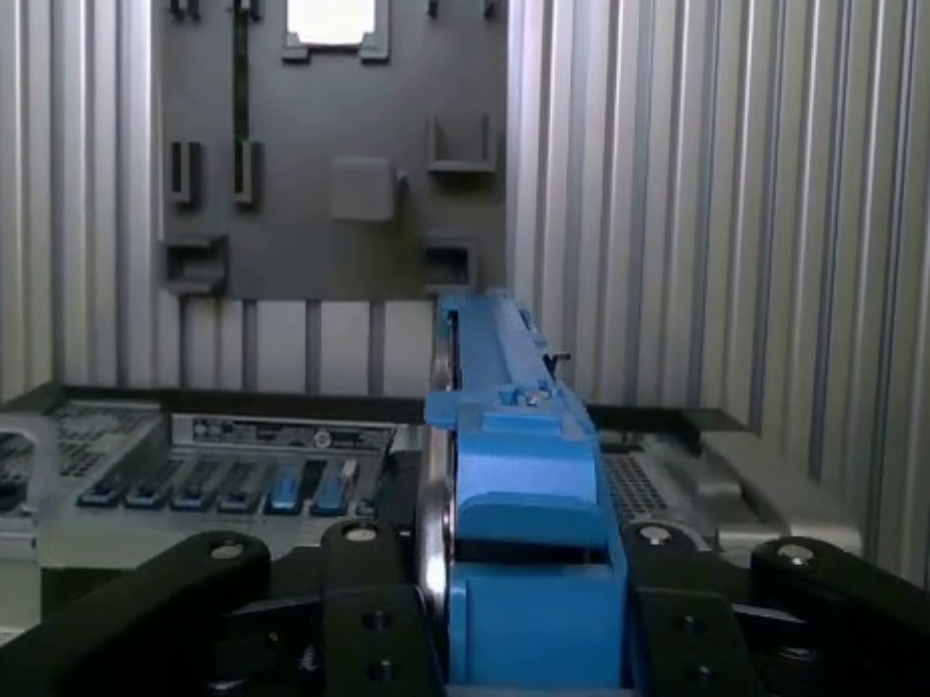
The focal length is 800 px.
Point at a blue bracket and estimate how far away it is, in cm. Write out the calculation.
Location: (539, 557)
Edges: (456, 499), (608, 485)
Apparent size = √((608 - 456)² + (499 - 485)²) = 153 px
Real size ≈ 2.2 cm
Distance = focal length · real size / apparent size = 800 · 2.2 / 153 = 11.5 cm
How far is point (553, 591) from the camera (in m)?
0.10
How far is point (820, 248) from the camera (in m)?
0.48
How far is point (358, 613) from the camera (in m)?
0.09
